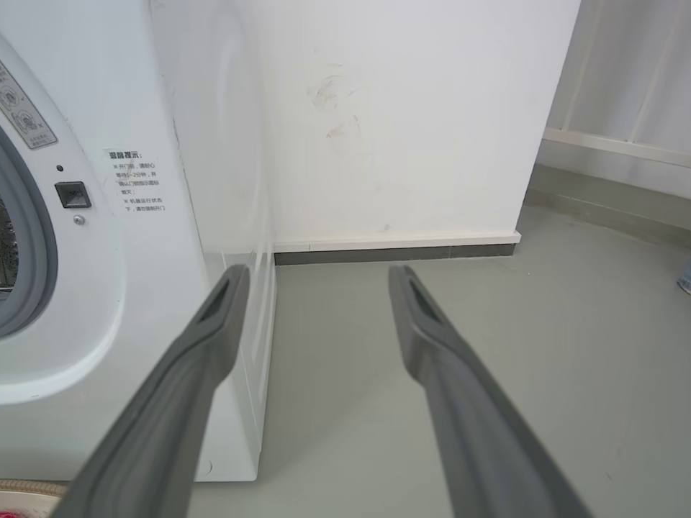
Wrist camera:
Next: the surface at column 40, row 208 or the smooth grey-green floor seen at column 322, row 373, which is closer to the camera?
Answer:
The surface at column 40, row 208, it seems.
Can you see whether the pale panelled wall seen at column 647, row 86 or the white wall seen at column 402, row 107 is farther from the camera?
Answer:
The pale panelled wall is the more distant one.
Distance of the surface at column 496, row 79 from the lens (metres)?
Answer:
About 0.770 metres from the camera.
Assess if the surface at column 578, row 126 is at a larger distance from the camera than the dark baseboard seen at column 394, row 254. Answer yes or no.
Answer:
yes
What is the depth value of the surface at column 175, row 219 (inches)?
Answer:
Maybe 10.5 inches.
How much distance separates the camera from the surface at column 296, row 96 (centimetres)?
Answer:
Depth: 76.4 centimetres.
